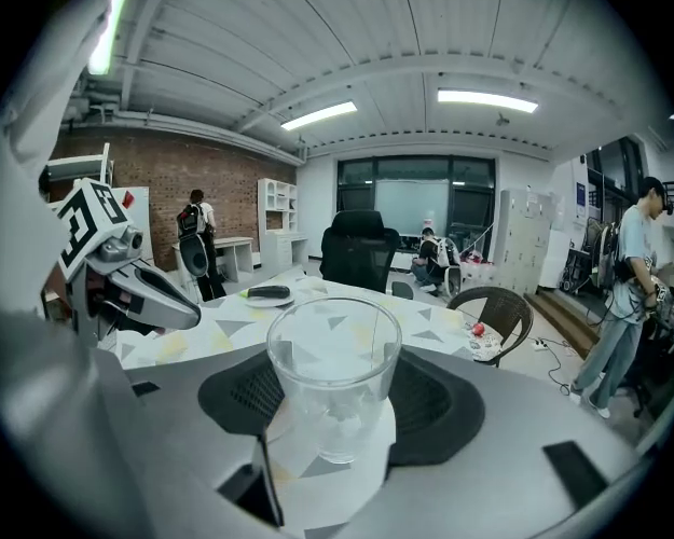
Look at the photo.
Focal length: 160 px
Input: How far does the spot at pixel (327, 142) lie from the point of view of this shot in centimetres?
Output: 322
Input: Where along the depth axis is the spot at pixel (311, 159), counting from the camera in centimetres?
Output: 364
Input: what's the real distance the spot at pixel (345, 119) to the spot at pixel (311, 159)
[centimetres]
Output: 162
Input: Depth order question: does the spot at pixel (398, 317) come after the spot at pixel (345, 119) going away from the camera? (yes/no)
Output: no
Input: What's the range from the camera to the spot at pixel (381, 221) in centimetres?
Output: 95
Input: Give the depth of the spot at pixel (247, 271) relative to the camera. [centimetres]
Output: 279
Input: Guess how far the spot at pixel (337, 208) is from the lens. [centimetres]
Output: 394
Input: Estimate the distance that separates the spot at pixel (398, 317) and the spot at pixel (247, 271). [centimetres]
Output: 298
